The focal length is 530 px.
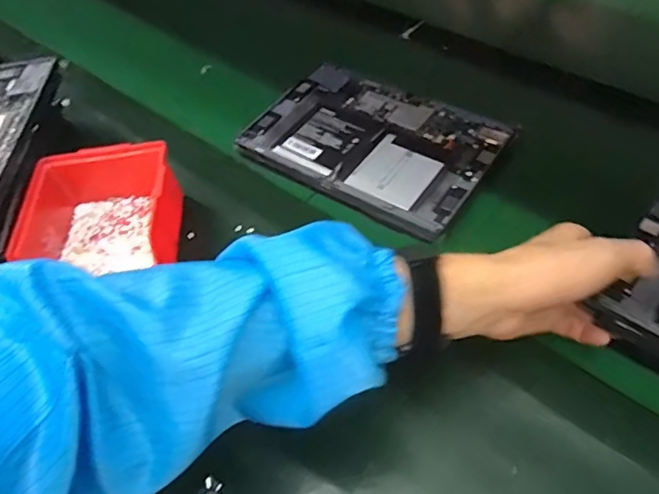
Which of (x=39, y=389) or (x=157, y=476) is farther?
(x=157, y=476)

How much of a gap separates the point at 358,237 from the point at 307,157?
260mm

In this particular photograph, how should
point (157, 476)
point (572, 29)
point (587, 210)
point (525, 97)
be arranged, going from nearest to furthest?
point (157, 476), point (587, 210), point (525, 97), point (572, 29)

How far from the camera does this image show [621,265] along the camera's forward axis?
1.029ft

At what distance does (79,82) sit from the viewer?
0.63 metres

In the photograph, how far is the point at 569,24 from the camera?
1.14 metres

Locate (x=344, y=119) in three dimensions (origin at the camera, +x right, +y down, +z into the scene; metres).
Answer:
(0.017, -0.141, 0.583)

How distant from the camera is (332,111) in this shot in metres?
0.59

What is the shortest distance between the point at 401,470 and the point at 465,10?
3.858 ft

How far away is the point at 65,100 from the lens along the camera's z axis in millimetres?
625

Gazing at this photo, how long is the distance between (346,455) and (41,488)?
198 millimetres

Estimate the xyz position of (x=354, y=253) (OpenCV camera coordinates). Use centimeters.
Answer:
(1.5, 0.4, 29.8)

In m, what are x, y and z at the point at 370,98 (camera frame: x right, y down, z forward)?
(0.047, -0.169, 0.597)

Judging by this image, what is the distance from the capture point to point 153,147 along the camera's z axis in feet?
1.63

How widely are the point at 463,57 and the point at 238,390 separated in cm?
51.8

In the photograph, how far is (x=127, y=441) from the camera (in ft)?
0.89

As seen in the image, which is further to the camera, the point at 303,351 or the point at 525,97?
the point at 525,97

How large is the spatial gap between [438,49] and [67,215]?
1.576ft

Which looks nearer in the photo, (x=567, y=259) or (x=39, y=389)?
(x=39, y=389)

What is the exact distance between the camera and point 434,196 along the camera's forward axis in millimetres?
500

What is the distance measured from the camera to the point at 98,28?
3.174ft

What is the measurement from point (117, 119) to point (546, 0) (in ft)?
3.16

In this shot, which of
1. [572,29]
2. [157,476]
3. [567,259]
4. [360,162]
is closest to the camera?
[157,476]
